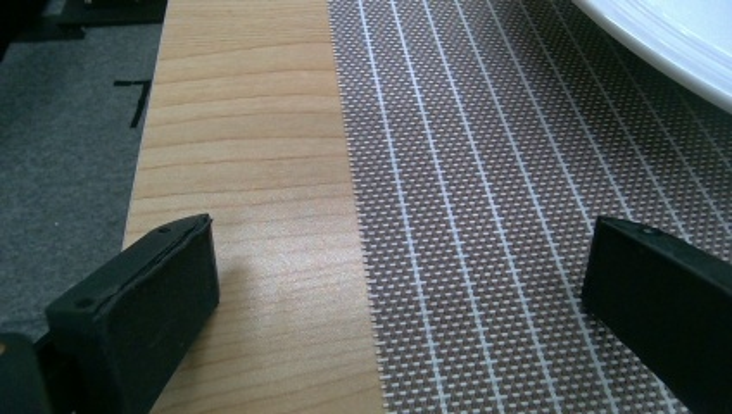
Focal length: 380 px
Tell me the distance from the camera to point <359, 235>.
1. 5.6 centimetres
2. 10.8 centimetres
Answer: 2. 10.8 centimetres
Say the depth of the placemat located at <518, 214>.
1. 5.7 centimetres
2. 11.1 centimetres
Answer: 2. 11.1 centimetres
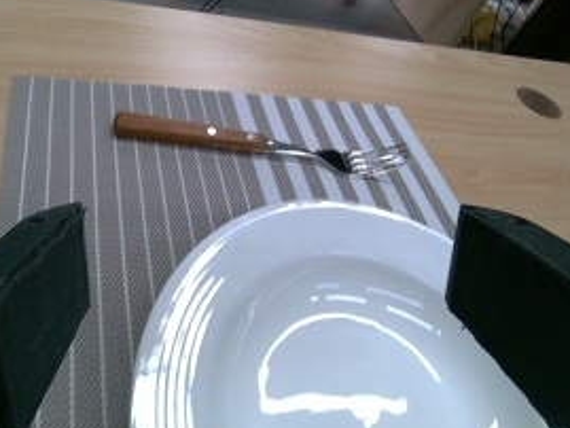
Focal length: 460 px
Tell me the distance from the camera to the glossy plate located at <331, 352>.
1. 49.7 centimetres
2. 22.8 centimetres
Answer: 2. 22.8 centimetres
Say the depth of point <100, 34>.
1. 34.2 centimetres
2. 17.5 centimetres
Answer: 1. 34.2 centimetres
